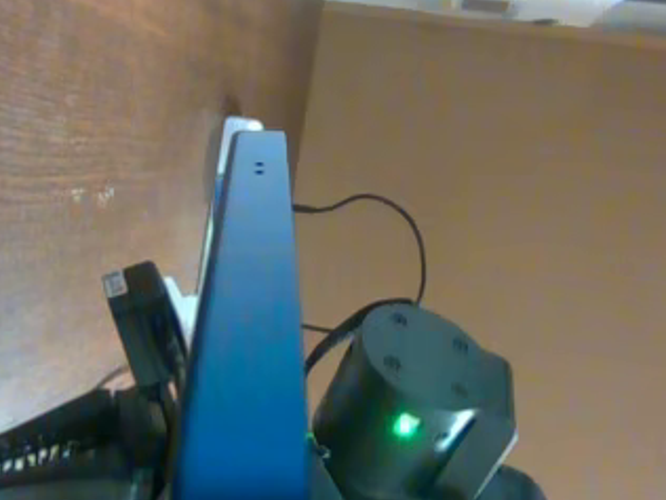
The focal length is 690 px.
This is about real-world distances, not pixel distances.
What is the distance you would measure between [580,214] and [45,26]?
797mm

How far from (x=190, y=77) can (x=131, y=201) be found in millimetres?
122

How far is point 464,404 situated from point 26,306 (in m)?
0.226

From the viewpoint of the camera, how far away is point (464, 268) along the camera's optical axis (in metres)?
0.990

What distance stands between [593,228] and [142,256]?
0.674m

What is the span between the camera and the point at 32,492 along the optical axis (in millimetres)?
247

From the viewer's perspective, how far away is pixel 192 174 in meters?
0.562

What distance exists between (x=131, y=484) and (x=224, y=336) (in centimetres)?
19.3

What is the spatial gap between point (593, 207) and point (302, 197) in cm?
40.0

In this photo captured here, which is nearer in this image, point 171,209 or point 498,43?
point 171,209

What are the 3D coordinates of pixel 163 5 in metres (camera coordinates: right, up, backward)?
(-0.113, 0.162, -0.442)

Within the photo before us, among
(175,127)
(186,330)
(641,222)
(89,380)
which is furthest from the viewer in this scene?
(641,222)

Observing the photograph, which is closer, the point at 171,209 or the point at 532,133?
the point at 171,209

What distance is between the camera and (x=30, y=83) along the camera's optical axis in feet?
1.023

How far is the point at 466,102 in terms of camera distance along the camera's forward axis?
96.7 centimetres

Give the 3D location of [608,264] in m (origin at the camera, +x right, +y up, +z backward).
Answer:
(0.366, -0.019, -0.958)

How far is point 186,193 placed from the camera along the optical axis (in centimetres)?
55.8

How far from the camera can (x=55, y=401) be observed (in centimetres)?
39.7

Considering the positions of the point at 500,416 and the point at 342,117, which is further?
the point at 342,117

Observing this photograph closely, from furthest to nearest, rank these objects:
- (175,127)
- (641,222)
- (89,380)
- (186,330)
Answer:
(641,222)
(175,127)
(89,380)
(186,330)

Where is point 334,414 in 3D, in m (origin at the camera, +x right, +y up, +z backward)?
(0.000, -0.067, -0.282)

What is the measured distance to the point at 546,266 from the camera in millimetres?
971

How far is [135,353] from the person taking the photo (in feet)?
0.839
